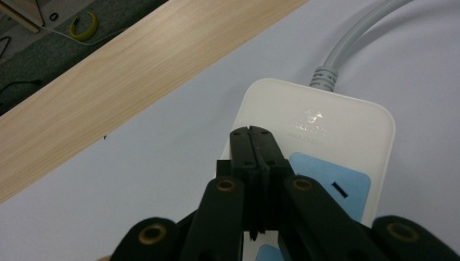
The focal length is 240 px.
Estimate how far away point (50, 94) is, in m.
0.22
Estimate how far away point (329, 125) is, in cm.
10.9
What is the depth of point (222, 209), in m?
0.06
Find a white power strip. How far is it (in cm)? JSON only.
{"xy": [346, 127], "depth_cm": 10.7}
